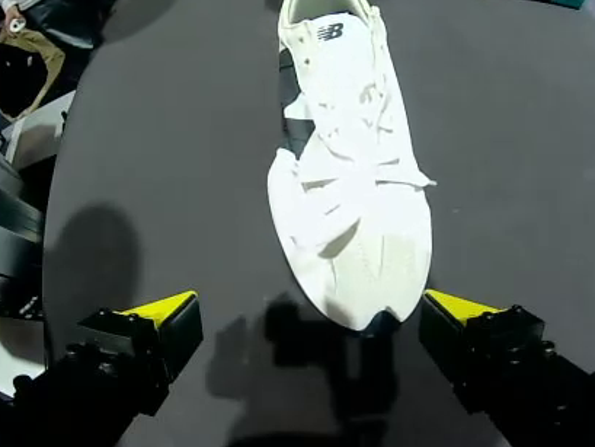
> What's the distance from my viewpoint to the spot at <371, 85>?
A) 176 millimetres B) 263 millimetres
A) 176 millimetres
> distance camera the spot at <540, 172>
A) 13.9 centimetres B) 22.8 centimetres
B) 22.8 centimetres
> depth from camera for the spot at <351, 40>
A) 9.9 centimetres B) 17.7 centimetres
B) 17.7 centimetres
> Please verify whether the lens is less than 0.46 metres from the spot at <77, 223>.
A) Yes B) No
A) Yes
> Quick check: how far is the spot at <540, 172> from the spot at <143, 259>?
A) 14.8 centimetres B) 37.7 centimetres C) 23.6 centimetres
B) 37.7 centimetres
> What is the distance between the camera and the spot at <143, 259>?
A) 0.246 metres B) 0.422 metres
A) 0.246 metres
